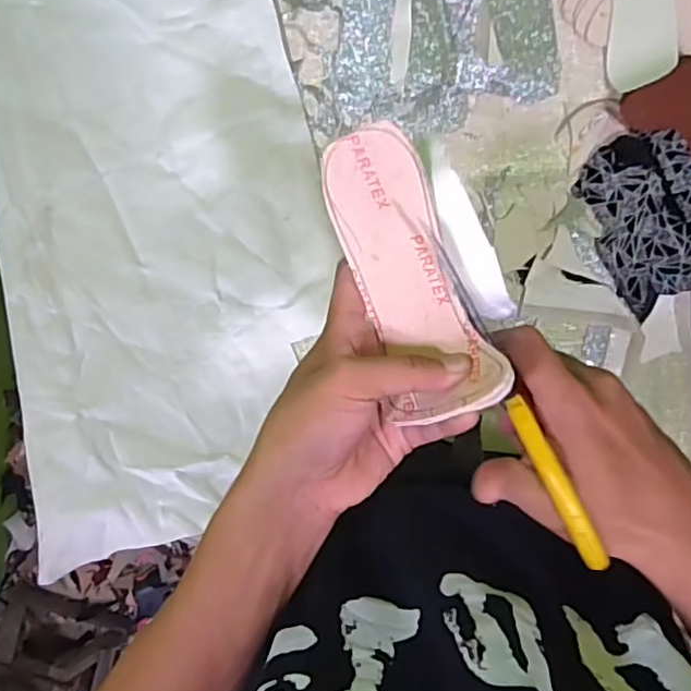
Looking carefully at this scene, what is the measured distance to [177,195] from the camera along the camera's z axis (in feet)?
2.267

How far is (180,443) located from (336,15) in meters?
0.467

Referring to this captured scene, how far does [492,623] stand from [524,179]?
50.0 centimetres

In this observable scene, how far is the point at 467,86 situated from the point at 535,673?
563mm

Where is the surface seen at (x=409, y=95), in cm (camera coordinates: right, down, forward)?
(5.6, -23.4, 66.1)

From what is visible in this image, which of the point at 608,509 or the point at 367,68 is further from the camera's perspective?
the point at 367,68

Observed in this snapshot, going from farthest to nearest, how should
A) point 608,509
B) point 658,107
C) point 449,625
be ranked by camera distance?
point 658,107 > point 608,509 > point 449,625

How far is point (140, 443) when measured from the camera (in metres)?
0.686

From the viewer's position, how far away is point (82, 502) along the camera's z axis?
0.685m

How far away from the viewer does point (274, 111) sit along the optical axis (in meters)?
0.680

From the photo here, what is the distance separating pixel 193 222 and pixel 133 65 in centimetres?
16.9

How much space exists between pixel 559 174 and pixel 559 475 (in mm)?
446

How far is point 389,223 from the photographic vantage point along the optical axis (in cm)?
33.8

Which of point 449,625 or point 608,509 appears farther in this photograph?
point 608,509

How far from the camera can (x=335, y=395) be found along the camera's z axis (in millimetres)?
293

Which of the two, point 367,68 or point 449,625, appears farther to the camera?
point 367,68

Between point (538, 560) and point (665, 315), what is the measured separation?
0.412 metres

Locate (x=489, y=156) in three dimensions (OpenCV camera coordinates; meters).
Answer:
(0.139, -0.181, 0.683)

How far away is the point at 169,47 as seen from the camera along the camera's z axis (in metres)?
0.687

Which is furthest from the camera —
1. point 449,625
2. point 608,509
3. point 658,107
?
point 658,107

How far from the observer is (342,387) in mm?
292

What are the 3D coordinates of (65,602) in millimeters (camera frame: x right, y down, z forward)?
(-698, 642, 1439)

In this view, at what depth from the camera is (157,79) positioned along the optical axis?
2.258 feet
